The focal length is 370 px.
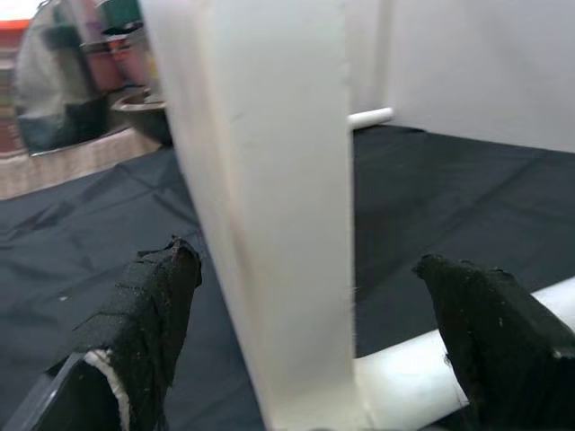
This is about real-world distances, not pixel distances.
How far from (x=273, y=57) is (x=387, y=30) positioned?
0.623 m

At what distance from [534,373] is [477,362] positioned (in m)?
0.016

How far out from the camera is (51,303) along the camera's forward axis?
292 mm

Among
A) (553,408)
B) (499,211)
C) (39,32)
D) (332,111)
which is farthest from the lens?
(39,32)

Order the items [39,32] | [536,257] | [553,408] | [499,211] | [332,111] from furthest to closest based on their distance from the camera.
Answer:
[39,32], [499,211], [536,257], [332,111], [553,408]

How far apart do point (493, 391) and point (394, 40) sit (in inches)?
25.33

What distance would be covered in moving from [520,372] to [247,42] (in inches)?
3.29

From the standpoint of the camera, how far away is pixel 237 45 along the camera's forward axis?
8.0cm

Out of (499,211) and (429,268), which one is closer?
(429,268)

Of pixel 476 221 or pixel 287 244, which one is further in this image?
pixel 476 221

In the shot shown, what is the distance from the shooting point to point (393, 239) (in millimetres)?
324

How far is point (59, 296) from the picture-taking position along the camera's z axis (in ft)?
0.982

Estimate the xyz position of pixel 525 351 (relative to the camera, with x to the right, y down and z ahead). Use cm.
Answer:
(4.1, 2.4, 6.5)

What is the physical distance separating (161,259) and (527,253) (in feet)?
0.951

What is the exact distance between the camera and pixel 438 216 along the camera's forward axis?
1.157 feet

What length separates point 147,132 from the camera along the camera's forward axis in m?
0.719

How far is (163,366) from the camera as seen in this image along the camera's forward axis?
3.06 inches

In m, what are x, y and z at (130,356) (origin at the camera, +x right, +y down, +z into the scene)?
(-0.028, 0.025, 0.064)

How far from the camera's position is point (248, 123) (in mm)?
88

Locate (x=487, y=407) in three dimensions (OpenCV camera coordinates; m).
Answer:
(0.039, 0.039, 0.074)

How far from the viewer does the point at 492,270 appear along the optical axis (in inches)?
3.20
